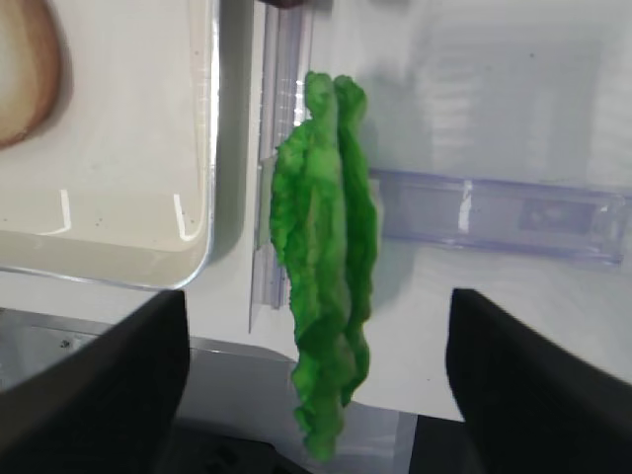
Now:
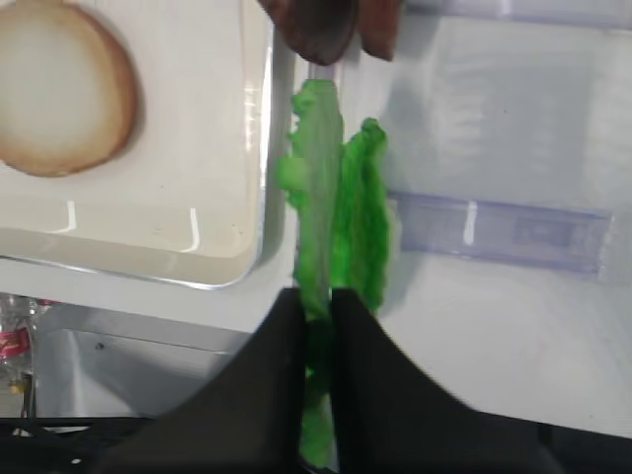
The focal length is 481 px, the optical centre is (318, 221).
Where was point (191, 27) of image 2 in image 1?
out of view
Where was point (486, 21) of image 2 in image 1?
out of view
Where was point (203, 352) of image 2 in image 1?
hidden
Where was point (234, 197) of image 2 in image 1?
[184, 179]
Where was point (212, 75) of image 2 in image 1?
[150, 29]
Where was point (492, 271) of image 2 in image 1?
[494, 263]
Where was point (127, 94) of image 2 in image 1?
[45, 53]
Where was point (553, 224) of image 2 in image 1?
[567, 206]
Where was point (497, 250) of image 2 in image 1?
[499, 238]
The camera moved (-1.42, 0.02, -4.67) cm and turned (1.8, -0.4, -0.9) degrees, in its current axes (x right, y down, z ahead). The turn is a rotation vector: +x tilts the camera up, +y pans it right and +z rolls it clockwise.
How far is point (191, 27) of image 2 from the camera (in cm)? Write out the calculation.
In image 1: out of view, so can't triangulate
Depth ≈ 26.4 cm
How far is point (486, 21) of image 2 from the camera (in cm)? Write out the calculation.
In image 1: out of view, so can't triangulate
Depth ≈ 24.5 cm
